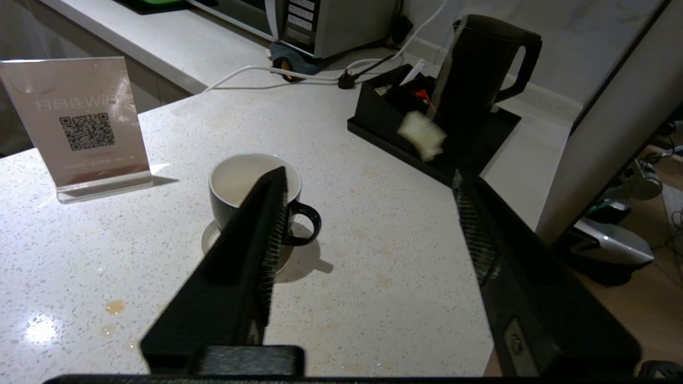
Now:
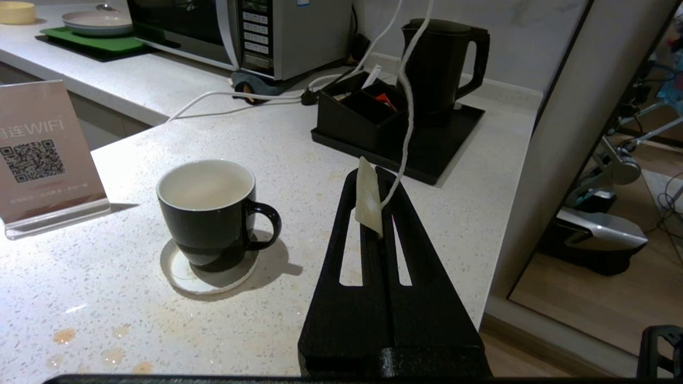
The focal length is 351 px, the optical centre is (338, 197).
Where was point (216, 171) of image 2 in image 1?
[263, 165]
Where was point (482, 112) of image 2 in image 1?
[519, 118]
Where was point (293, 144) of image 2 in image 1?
[328, 132]
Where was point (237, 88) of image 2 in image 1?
[275, 62]
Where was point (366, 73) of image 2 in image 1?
[409, 66]
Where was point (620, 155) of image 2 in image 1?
[644, 170]
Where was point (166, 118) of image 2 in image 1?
[204, 87]
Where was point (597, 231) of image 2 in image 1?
[604, 241]
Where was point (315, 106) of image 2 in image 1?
[353, 94]
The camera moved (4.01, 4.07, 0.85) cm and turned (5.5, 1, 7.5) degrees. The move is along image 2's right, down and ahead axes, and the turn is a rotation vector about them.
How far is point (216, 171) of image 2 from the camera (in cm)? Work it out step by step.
Match in image 1: (263, 165)
Lens distortion: small
Corrected for the turn = (263, 165) rotated by (-5.5, -1, -7.5) degrees = (255, 209)
Disparity in x = 255 - 216 = 39 px
Pixels from centre = 255 - 338 = -83 px
Depth = (focal length * move right - pixels from centre * move ahead) / disparity = (351 * 4.01 - (-83) * 0.85) / 39 = (1407.51 - (-70.55)) / 39 = 1478.06 / 39 = 37.9 cm
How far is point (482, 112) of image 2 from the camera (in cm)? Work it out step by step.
Match in image 1: (519, 118)
Lens distortion: small
Corrected for the turn = (519, 118) rotated by (-5.5, -1, -7.5) degrees = (499, 131)
Disparity in y = 131 - 112 = 19 px
Pixels from centre = 131 - 197 = -66 px
Depth = (focal length * move down - pixels from centre * move ahead) / disparity = (351 * 4.07 - (-66) * 0.85) / 19 = (1428.57 - (-56.1)) / 19 = 1484.67 / 19 = 78.1 cm
